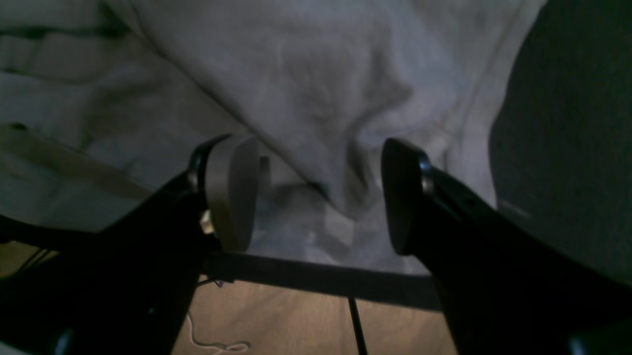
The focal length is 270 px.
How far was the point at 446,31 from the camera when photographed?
0.516ft

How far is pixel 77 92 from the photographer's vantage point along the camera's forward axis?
0.161m

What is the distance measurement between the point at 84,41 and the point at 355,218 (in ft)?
0.632

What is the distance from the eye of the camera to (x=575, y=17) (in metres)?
0.161

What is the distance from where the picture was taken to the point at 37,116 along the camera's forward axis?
162 mm

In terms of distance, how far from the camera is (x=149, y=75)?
16.1cm

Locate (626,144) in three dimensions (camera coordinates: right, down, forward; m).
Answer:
(0.208, -0.022, 0.177)

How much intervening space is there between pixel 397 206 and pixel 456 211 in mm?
28

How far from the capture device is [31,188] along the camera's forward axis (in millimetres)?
172

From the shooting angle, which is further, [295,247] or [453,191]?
[295,247]

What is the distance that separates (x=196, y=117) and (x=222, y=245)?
4.21 inches

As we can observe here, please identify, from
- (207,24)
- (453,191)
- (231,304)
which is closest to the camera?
(453,191)

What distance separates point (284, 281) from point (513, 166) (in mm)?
172

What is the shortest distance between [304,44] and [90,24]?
12.4 cm

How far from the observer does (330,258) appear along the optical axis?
0.178 m

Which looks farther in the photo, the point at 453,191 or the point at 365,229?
the point at 365,229

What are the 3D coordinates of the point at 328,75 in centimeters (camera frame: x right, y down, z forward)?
(0.7, -5.8, 15.3)

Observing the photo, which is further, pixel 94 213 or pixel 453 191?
pixel 94 213

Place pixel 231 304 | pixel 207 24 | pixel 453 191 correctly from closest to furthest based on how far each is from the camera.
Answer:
pixel 453 191 < pixel 207 24 < pixel 231 304

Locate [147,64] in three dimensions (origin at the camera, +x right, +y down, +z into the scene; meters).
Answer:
(-0.100, -0.067, 0.160)

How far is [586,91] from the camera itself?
170 millimetres

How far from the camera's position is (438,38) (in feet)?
0.516

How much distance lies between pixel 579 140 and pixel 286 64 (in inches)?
7.69
